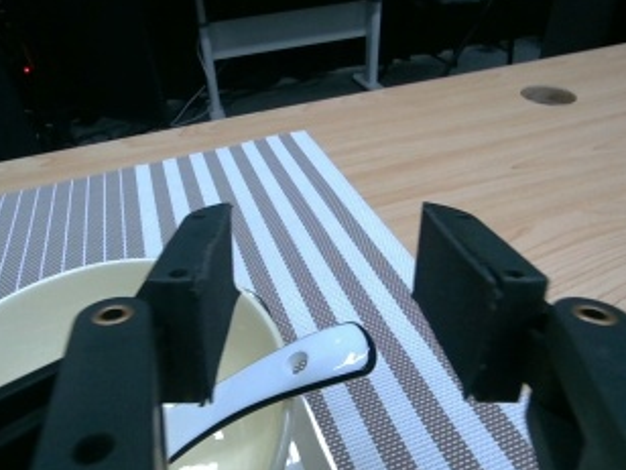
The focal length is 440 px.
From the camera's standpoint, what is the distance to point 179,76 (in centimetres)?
203.7

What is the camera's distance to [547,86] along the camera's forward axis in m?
0.457

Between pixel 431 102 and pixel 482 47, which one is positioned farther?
pixel 482 47

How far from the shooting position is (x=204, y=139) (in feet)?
1.295

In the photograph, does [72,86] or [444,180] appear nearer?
[444,180]

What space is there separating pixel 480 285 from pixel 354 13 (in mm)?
2077

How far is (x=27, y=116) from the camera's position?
1.311 m

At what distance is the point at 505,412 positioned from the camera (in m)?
0.188

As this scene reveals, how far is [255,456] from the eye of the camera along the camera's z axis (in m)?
0.168

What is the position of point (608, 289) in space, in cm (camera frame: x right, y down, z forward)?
(15.6, 2.9, 24.0)

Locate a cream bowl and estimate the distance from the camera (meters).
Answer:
(15, 326), 0.153 meters

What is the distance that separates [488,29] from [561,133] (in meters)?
2.257

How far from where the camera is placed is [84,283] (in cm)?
16.3

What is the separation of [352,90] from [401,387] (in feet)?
6.831

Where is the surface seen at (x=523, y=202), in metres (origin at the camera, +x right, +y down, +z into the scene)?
(0.141, -0.022, 0.303)

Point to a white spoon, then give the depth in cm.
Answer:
[309, 361], 11.9 cm

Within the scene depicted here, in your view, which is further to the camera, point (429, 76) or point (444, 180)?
point (429, 76)

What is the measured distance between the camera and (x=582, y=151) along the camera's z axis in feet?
1.156

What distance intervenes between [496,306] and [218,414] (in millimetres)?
85
